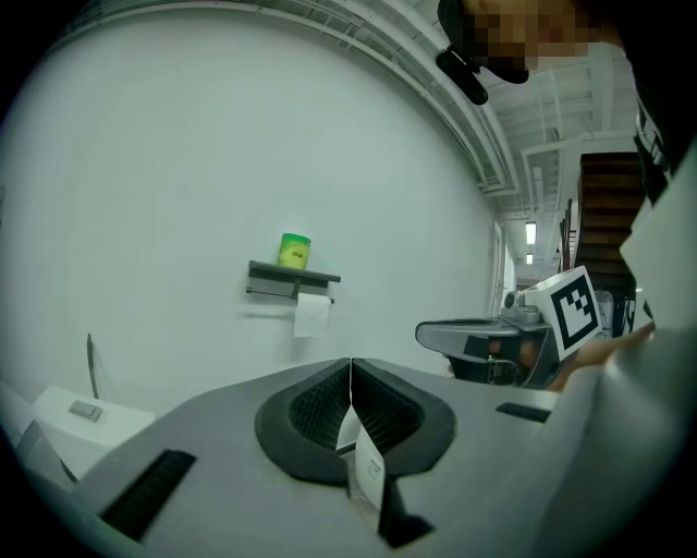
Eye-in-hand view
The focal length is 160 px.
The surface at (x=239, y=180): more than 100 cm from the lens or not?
no

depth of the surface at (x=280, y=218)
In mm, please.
519 mm

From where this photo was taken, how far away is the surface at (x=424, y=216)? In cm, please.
95.0 cm

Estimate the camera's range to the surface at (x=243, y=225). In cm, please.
45.7 cm

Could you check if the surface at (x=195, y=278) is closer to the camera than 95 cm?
yes

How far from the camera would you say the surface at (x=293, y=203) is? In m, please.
0.537 m

